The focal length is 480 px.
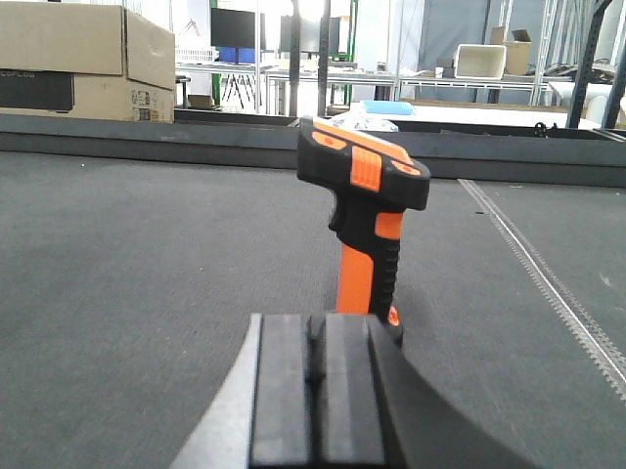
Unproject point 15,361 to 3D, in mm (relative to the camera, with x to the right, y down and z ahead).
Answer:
(-228, 109, 375)

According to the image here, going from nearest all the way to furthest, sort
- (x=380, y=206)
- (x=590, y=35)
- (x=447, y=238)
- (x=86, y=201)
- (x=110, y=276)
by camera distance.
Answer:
(x=380, y=206) → (x=110, y=276) → (x=447, y=238) → (x=86, y=201) → (x=590, y=35)

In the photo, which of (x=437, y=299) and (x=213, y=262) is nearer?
(x=437, y=299)

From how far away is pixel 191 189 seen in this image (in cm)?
82.8

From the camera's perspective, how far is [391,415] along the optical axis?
0.08 meters

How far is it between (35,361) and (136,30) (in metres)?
0.81

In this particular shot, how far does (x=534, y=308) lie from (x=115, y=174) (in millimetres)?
733

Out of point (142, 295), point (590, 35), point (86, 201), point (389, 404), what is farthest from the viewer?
point (590, 35)

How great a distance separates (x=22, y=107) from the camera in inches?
39.95

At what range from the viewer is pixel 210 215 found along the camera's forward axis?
0.71m

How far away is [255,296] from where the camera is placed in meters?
0.48

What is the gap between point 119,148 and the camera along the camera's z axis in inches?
39.43

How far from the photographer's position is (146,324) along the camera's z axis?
16.87 inches

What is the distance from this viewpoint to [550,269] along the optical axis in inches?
22.29

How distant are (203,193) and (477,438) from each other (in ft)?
2.49

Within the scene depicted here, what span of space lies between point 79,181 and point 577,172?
91.2cm

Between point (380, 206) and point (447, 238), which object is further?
point (447, 238)

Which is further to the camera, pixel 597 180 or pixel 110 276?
pixel 597 180

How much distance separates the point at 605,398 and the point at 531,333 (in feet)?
0.28

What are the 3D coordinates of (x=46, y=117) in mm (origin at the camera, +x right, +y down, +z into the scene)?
(-537, -209, 986)

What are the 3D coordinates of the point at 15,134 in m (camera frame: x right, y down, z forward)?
(-0.615, -0.179, 1.009)

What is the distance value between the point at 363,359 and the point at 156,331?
14.24 inches

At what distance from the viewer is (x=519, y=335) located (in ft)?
1.42
